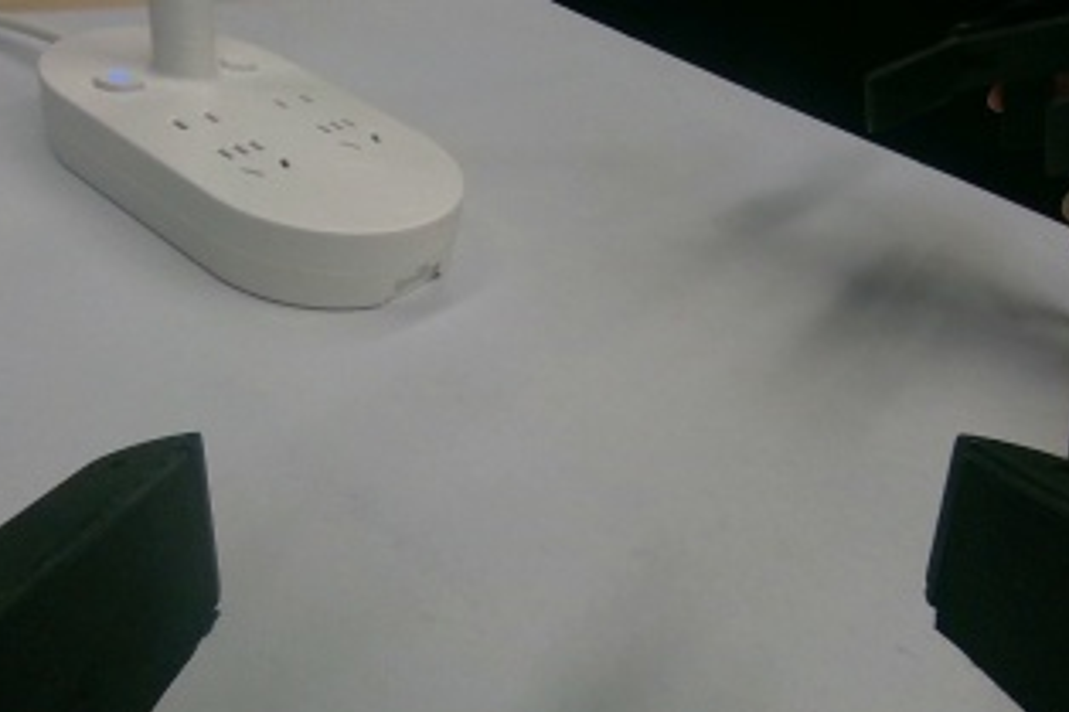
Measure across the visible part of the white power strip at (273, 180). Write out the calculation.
Real size: about 16.9 cm
Edges: (44, 55), (442, 272)
Size in the image = sqrt((442 - 44)^2 + (272 - 55)^2) = 453 px
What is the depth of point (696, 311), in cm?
30.2
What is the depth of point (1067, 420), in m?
0.308
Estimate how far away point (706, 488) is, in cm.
22.7
